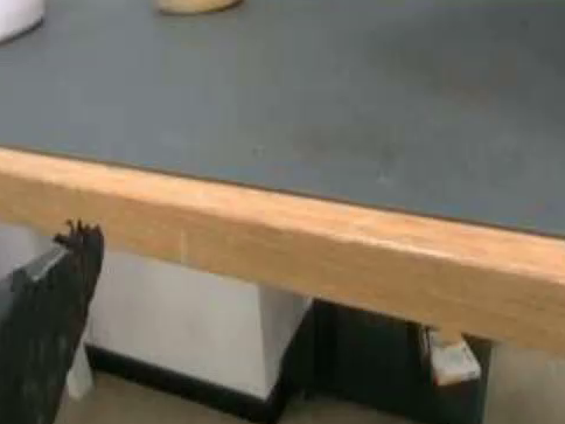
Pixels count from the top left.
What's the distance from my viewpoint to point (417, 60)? Looks like 0.413 m.
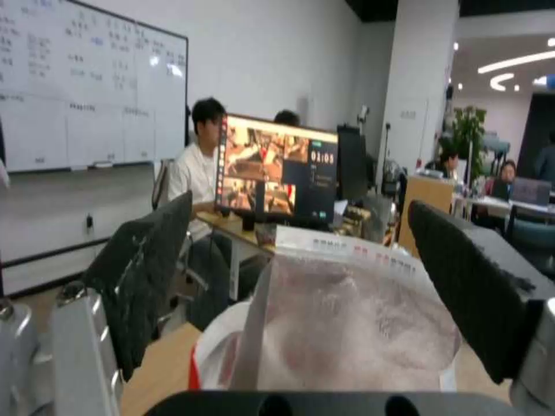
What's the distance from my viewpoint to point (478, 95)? Looks like 5.377 m.
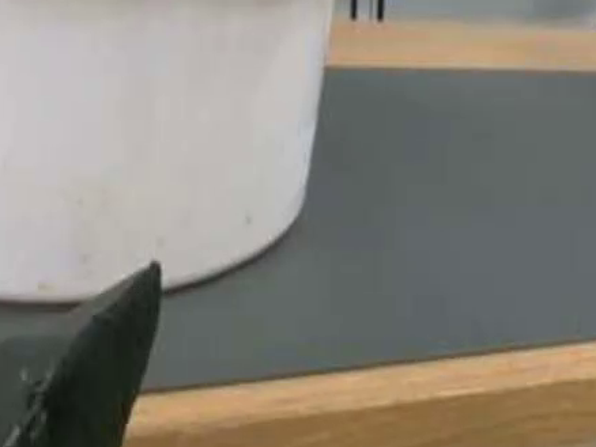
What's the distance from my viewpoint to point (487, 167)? Looks like 0.422 m.
